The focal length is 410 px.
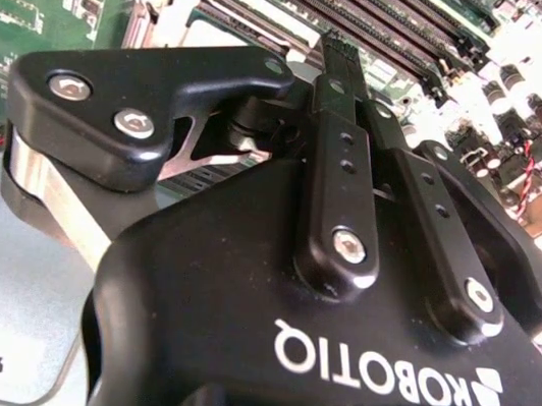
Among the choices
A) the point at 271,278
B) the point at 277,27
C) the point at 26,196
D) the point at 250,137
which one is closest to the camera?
the point at 271,278

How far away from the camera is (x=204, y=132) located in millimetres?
104

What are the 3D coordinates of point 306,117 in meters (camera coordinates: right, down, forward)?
(0.009, -0.022, 0.104)

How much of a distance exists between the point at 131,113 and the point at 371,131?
0.203ft

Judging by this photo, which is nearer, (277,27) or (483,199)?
(483,199)

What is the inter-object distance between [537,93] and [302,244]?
168 millimetres

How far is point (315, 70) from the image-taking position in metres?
0.128

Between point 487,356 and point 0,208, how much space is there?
209 mm

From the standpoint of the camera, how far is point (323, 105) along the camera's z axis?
102 millimetres

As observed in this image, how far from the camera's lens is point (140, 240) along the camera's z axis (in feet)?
0.195

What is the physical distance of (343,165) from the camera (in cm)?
8.2

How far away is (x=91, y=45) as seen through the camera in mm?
179

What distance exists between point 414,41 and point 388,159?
0.088 metres

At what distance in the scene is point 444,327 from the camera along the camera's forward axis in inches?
2.57

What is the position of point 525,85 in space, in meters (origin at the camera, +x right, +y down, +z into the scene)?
(0.107, -0.049, 0.164)

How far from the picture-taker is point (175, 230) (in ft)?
0.204

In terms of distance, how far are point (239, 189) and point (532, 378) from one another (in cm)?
6.0

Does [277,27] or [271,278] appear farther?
[277,27]

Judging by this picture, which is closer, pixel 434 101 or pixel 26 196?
pixel 26 196

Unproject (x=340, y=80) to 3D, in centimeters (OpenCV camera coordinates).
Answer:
(2.0, -3.6, 11.7)

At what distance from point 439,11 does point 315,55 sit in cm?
5.6

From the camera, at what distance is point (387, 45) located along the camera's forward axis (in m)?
0.162

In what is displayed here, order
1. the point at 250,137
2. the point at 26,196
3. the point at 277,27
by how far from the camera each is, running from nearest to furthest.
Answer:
the point at 26,196 → the point at 250,137 → the point at 277,27
